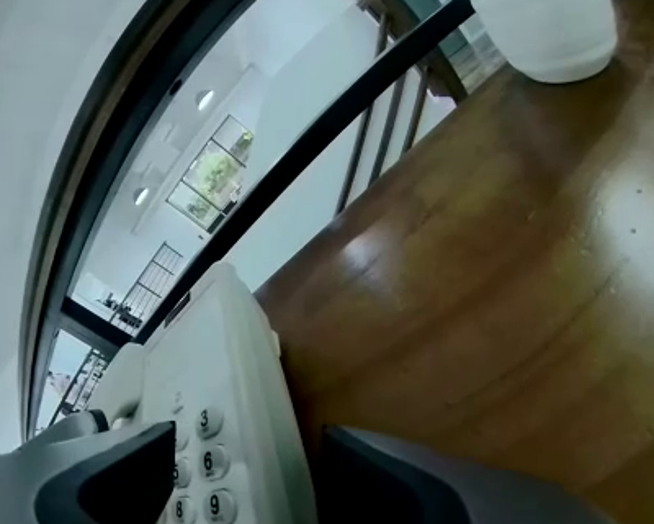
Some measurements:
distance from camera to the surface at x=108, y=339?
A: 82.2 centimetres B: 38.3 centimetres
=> B
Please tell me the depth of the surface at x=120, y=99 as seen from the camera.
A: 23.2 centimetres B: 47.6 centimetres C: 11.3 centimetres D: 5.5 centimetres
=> A
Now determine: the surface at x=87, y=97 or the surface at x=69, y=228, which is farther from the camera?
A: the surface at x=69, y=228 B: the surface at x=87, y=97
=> A
